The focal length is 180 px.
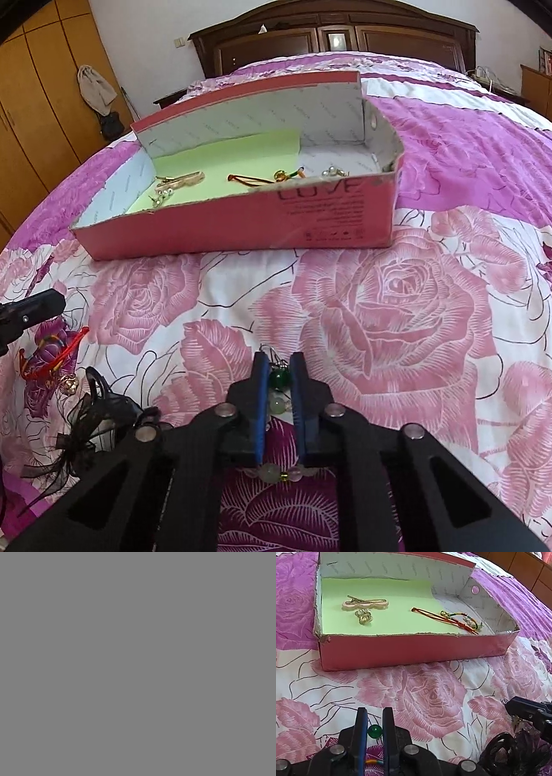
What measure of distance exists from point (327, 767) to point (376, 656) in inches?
4.63

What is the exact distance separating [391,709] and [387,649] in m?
0.065

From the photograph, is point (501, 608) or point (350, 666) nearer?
point (350, 666)

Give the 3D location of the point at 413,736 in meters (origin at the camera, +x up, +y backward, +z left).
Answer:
(-0.059, -0.143, -0.002)

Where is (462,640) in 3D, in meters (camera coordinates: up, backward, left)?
(0.025, -0.190, -0.052)

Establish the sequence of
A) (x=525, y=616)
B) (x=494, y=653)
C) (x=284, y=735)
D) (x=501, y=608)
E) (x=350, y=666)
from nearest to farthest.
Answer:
(x=284, y=735) → (x=350, y=666) → (x=494, y=653) → (x=501, y=608) → (x=525, y=616)

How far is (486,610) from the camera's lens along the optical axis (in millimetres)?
314

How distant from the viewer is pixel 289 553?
34.8cm

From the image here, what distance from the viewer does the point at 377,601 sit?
24.7cm

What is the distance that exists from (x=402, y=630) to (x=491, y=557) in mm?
2219

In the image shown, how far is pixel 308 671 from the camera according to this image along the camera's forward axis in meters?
0.150

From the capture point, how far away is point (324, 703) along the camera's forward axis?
5.34 inches

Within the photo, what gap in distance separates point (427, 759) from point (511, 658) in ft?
0.860

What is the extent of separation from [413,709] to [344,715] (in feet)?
0.200

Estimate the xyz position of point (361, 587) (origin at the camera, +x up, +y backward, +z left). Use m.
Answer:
(0.119, -0.258, 0.077)

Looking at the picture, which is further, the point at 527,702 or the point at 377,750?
the point at 527,702

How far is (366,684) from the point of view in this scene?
0.164 m

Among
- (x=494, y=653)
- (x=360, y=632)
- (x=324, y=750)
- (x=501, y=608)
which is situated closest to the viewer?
(x=324, y=750)

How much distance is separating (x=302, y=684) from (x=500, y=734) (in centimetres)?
17.7

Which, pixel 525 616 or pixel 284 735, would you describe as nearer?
pixel 284 735

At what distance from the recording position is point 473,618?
318 mm

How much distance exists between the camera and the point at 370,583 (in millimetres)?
264

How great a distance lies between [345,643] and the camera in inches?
5.52
